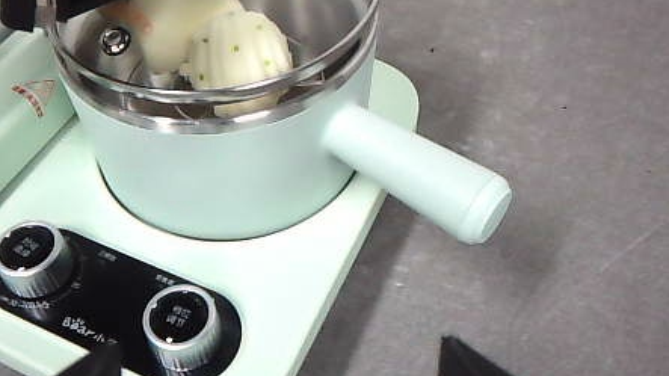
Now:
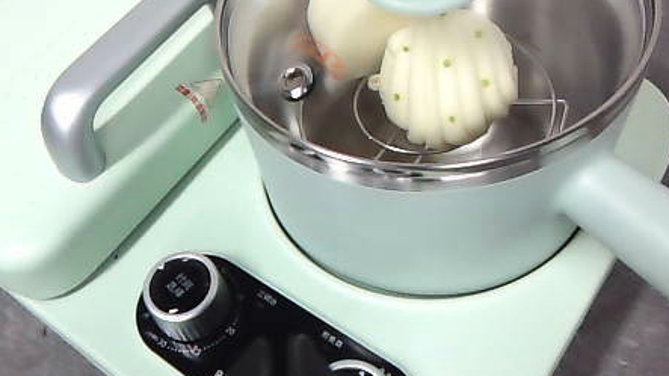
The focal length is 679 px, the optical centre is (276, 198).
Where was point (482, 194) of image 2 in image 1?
[267, 133]
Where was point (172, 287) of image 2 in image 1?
[20, 250]
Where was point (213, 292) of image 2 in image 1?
[57, 249]
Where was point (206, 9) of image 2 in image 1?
hidden
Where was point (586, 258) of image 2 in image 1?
[361, 197]
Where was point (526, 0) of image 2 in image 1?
[295, 5]
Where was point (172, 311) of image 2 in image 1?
[21, 269]
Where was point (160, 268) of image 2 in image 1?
[7, 236]
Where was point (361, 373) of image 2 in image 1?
[188, 293]
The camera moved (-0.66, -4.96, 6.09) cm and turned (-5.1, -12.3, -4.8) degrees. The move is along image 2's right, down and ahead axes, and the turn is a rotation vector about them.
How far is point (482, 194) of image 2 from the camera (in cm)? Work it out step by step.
Same point in image 1: (267, 133)
Lens distortion: small
With the camera's turn undone = (267, 133) rotated by (5.1, 12.3, 4.8) degrees = (424, 75)
Parallax in y = 75 - 194 = -119 px
Pixels from centre = 75 - 198 = -123 px
Depth = (focal length * move down - pixels from centre * move ahead) / parallax = (679 * (-4.96) - (-123) * 6.09) / (-119) = (-3367.84 - (-749.07)) / (-119) = -2618.77 / (-119) = 22.0 cm
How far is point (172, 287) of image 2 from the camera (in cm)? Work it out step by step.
Same point in image 1: (20, 250)
Lens distortion: small
With the camera's turn undone = (20, 250) rotated by (5.1, 12.3, 4.8) degrees = (176, 174)
Parallax in y = 174 - 287 = -113 px
Pixels from centre = 174 - 198 = -24 px
Depth = (focal length * move down - pixels from centre * move ahead) / parallax = (679 * (-4.96) - (-24) * 6.09) / (-113) = (-3367.84 - (-146.16)) / (-113) = -3221.68 / (-113) = 28.5 cm
